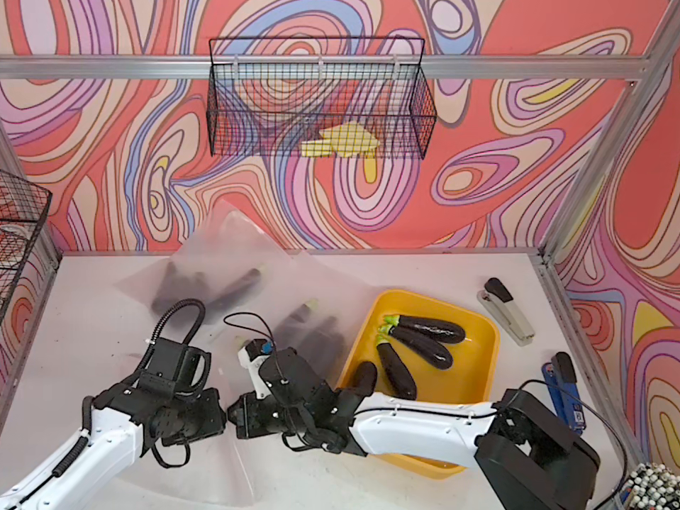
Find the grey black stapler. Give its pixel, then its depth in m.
(493, 297), 1.102 m
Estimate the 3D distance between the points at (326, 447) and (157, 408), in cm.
22.3
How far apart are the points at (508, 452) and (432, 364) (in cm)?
53.7
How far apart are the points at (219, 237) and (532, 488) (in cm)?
87.2
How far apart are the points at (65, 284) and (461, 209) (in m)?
0.926
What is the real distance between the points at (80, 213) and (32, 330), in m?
0.279
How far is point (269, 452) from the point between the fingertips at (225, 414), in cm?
12.1
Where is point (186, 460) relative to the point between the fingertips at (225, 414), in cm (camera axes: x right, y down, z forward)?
-4.0, 3.4, -14.2
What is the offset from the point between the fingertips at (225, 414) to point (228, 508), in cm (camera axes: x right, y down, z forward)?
0.5, 15.3, -0.5
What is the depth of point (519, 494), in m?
0.479
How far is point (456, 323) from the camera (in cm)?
104.9
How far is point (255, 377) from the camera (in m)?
1.018
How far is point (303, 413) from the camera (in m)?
0.687
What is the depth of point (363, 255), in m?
1.250
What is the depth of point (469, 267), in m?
1.213
